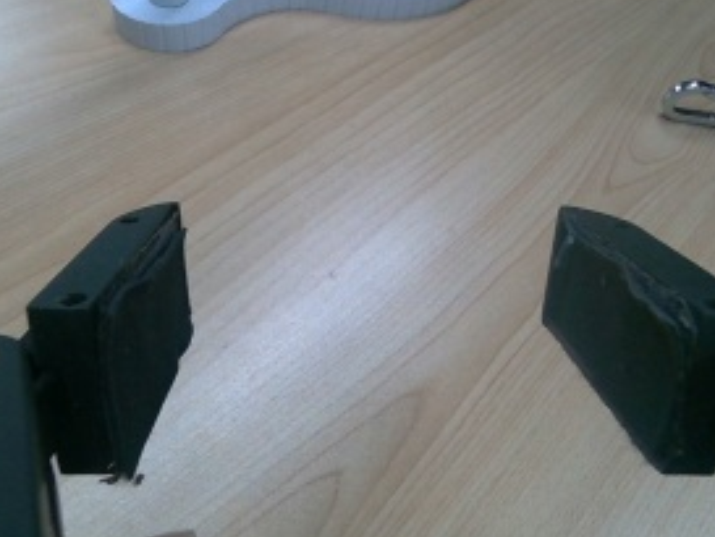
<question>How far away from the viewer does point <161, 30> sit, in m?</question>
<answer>The camera is 0.271 m from point <161, 30>.</answer>
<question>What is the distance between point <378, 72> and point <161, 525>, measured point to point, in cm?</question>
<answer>About 22.8 cm.</answer>
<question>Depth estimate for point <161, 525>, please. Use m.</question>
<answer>0.163 m.</answer>
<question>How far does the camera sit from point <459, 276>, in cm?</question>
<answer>Looks like 22.7 cm.</answer>
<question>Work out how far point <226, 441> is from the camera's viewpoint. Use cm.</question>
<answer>Approximately 17.8 cm.</answer>
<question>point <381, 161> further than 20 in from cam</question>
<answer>no</answer>
